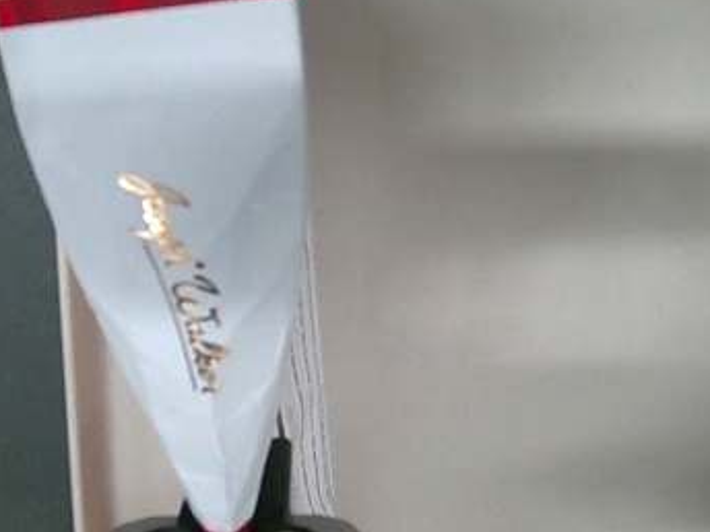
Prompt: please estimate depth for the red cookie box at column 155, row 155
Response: 112 millimeters

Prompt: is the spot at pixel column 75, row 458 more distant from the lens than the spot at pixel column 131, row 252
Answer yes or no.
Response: yes

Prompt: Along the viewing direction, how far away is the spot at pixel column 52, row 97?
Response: 108 millimeters

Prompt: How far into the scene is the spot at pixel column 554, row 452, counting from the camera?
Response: 251 millimeters

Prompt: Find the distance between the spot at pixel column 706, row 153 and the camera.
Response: 233 millimeters

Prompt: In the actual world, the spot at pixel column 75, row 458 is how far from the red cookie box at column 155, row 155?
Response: 157 millimeters

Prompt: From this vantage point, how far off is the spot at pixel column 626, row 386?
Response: 247 millimeters

